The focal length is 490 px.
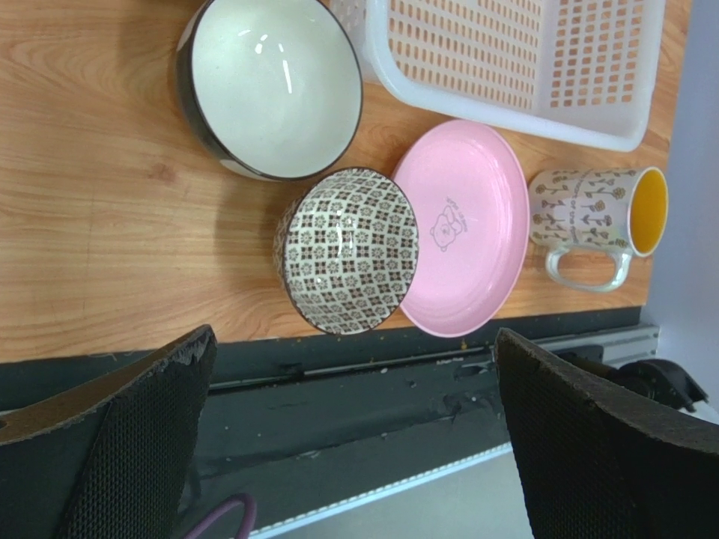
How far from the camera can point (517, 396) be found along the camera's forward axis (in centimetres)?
12.7

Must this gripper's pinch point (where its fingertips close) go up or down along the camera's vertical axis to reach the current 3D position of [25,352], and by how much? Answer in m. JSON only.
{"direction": "down", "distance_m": 0.027}

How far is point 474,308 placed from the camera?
49.3 centimetres

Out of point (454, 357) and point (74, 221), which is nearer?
point (74, 221)

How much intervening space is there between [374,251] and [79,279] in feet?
0.619

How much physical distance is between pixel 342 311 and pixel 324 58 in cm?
16.6

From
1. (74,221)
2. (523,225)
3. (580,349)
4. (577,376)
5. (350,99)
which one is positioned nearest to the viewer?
(577,376)

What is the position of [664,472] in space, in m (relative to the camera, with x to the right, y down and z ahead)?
(0.042, 0.028, 0.067)

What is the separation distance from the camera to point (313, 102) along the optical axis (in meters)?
0.319

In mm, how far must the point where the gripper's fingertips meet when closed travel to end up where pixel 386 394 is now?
319

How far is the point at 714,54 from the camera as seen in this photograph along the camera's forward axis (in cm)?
72.1

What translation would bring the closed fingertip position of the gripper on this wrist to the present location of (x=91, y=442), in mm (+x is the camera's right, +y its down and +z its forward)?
(-43, 8, -70)

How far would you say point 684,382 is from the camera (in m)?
0.527

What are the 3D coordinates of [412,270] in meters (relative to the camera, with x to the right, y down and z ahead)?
(0.040, 0.001, 0.371)

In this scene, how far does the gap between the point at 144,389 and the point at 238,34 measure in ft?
0.860

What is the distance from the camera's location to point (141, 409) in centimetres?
9.7

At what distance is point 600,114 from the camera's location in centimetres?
48.8

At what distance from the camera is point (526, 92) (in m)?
0.513

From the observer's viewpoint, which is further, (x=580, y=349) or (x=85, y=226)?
(x=580, y=349)

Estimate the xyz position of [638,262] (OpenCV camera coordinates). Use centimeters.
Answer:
(42.8, -1.1, 74.4)

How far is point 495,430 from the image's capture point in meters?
0.562

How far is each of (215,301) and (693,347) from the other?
0.769m

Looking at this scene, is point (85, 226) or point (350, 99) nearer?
point (85, 226)

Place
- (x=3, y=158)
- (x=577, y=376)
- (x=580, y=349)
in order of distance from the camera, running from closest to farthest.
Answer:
(x=577, y=376) < (x=3, y=158) < (x=580, y=349)

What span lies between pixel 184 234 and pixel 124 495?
25.2 cm

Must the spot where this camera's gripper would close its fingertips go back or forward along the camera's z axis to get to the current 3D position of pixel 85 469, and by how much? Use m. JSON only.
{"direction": "back", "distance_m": 0.072}

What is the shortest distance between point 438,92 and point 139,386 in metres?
0.261
